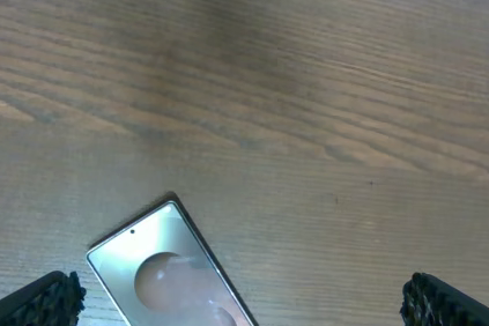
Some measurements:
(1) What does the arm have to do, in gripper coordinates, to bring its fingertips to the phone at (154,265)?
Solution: left by 6.8 cm, down by 12.4 cm, forward by 15.2 cm
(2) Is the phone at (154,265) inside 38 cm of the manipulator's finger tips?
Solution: yes
